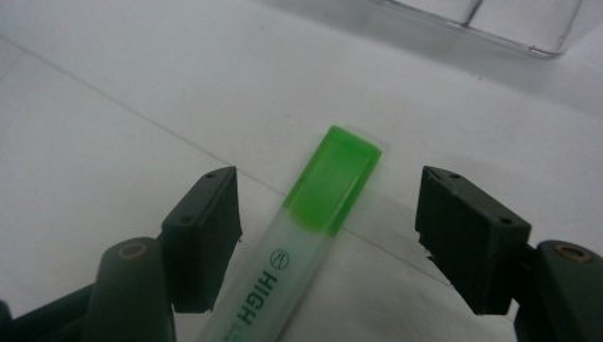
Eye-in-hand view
proximity winner the white table sheet near column 107, row 107 vs the green-capped translucent highlighter pen near column 313, row 220 ... The green-capped translucent highlighter pen
proximity winner the spot at column 33, row 181 vs the spot at column 221, row 301 ... The spot at column 221, row 301
range the spot at column 369, row 53 to the green-capped translucent highlighter pen near column 313, row 220 ... 8 centimetres
the spot at column 474, row 143 observed depth ... 13 centimetres
the spot at column 589, row 143 z-depth ... 12 centimetres
the spot at column 369, row 53 distance from viewpoint ... 14 centimetres
viewer distance to the spot at column 386, row 188 ... 13 centimetres
range to the spot at column 568, row 104 ... 13 centimetres
